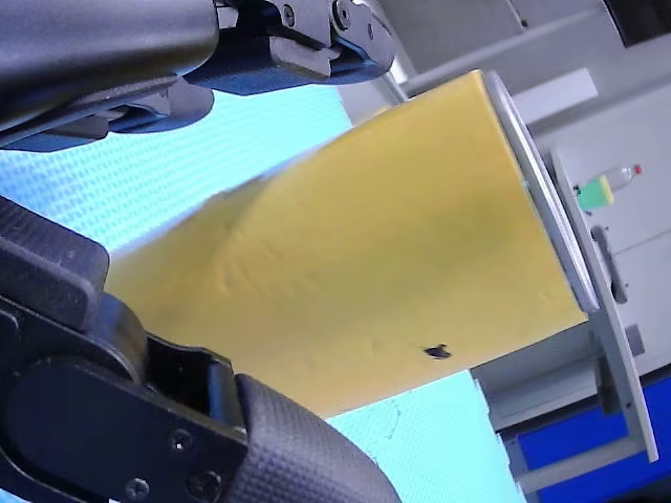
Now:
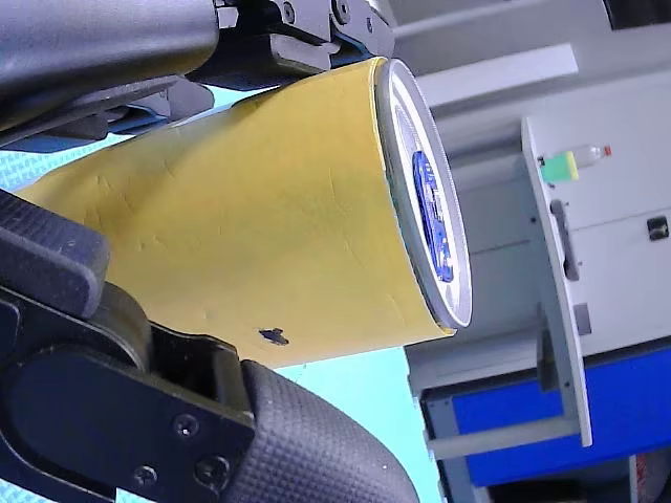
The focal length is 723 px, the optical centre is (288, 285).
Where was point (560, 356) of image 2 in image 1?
[619, 378]
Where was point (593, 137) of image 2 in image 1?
[623, 159]
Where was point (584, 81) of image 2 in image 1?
[607, 102]
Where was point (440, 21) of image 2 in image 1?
[460, 64]
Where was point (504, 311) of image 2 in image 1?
[560, 345]
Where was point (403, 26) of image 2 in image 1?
[424, 74]
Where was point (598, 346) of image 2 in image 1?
[652, 364]
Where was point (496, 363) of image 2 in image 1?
[558, 396]
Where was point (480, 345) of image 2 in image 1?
[540, 381]
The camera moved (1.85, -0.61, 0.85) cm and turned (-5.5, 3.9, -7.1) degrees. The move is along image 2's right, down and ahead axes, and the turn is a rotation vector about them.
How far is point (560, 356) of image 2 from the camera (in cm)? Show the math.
Match in image 1: (619, 378)
Lens distortion: too large to triangulate
Depth by eye ≈ 163.3 cm
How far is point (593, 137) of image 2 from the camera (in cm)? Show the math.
Match in image 1: (623, 159)
Lens distortion: too large to triangulate
Depth by eye ≈ 215.6 cm
